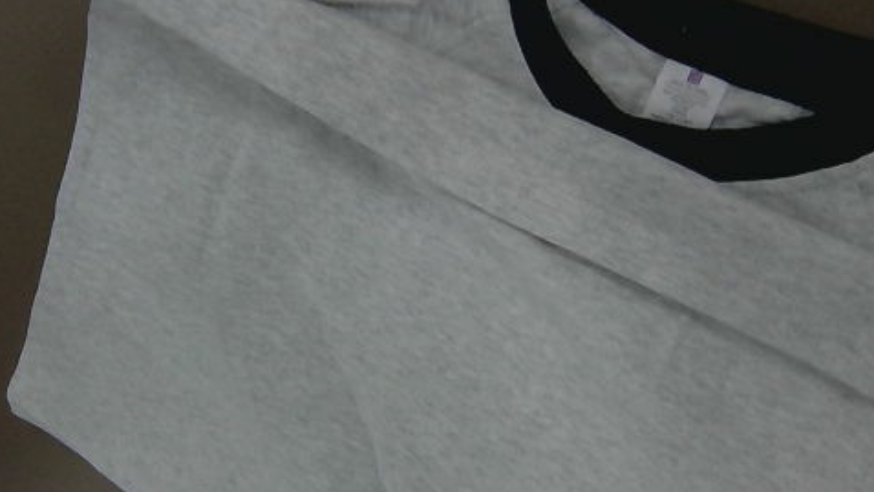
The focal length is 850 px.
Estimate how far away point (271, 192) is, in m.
0.414
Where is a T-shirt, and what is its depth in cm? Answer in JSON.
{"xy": [534, 405], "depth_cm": 37.1}
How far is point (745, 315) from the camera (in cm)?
33.1
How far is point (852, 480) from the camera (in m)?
0.323
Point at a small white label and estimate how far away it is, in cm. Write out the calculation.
Position in the image: (684, 96)
Endpoints: (654, 86), (716, 112)
Span in the image = sqrt((716 - 654)^2 + (112 - 86)^2) = 67 px
True span ≈ 2.6 cm
Distance = focal length * true span / span in the image = 850 * 2.6 / 67 = 33.0 cm
